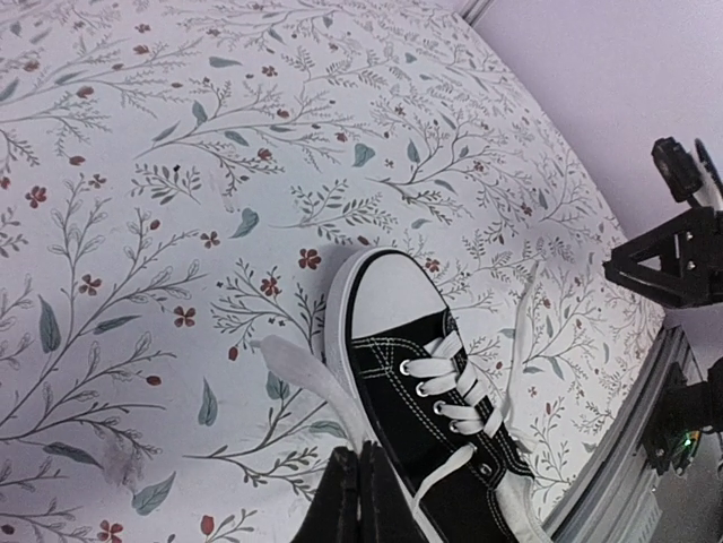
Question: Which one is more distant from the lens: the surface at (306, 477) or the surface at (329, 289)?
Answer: The surface at (329, 289)

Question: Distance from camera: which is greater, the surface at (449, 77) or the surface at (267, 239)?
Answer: The surface at (449, 77)

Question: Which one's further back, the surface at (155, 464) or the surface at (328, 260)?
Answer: The surface at (328, 260)

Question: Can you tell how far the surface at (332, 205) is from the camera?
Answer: 29.2cm

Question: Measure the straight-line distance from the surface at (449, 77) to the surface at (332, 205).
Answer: 31.7cm

